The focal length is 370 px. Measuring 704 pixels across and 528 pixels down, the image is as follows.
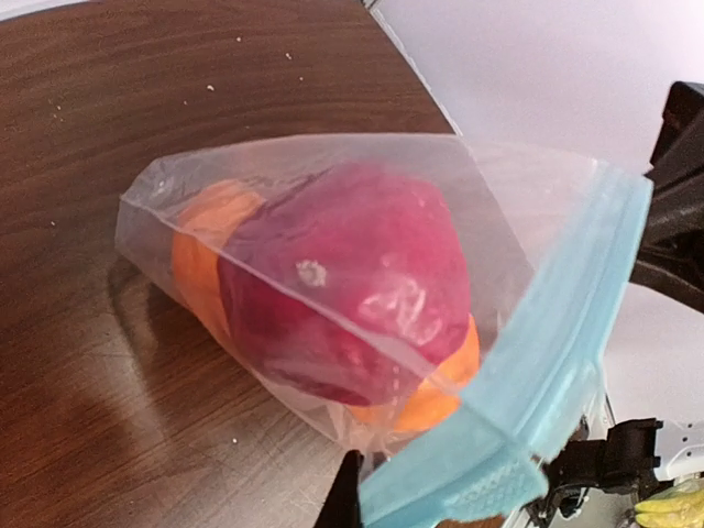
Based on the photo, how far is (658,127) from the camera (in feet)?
1.143

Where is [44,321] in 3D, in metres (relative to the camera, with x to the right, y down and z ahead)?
(-0.196, 0.029, 0.170)

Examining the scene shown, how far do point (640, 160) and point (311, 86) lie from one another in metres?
0.430

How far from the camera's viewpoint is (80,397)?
0.172 meters

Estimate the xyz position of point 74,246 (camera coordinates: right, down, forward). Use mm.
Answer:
(-189, -18, 193)

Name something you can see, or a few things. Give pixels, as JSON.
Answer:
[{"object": "red ball", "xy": [347, 290]}, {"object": "zipper", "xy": [550, 364]}]

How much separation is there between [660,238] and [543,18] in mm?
487

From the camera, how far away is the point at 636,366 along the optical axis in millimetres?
504

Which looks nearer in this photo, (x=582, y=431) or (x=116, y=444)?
(x=116, y=444)

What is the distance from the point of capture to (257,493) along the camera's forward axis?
0.708 ft

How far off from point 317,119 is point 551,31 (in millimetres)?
353

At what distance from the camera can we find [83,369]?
178 millimetres

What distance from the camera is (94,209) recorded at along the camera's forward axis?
207mm

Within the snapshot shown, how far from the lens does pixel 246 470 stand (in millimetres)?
217

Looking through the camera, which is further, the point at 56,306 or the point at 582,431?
the point at 582,431

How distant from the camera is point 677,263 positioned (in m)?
0.094

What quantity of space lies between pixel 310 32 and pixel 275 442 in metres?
0.448

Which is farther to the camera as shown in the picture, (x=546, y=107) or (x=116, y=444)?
(x=546, y=107)
